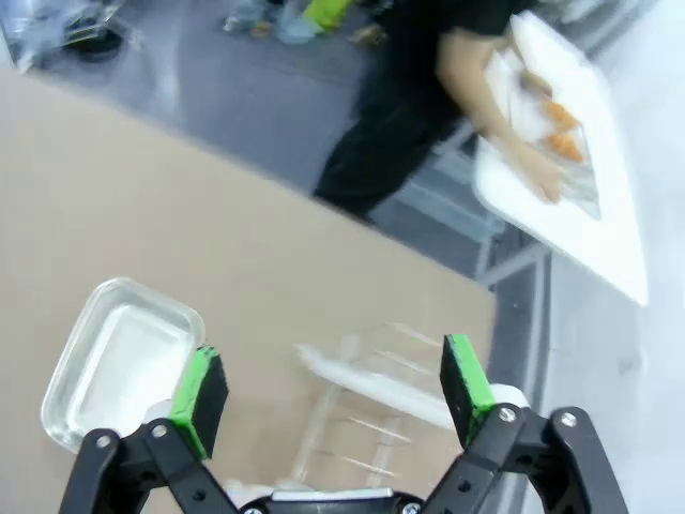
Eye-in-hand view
depth order point <612, 427> vs point <108, 80> - farther: point <108, 80>
point <212, 493> range from camera: 7 centimeters
depth at point <54, 298>: 38 centimeters
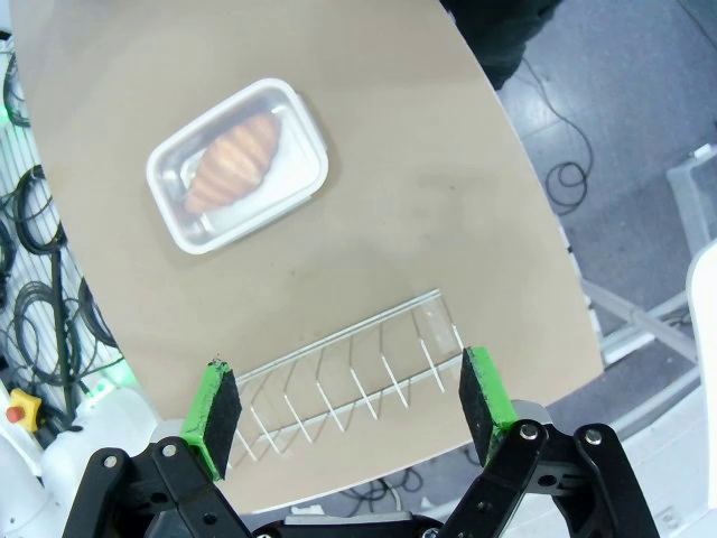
depth order point <638, 57> vs point <506, 145> - farther: point <638, 57>
point <457, 101> range from camera: 43 centimeters
depth at point <557, 91>: 122 centimeters
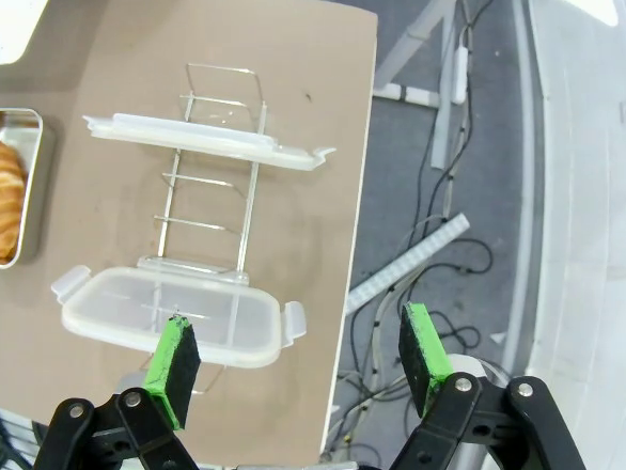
depth order point <170, 11> vs point <606, 29> - farther: point <606, 29>
point <624, 74> range from camera: 90 centimeters
depth at point <219, 77>: 44 centimeters
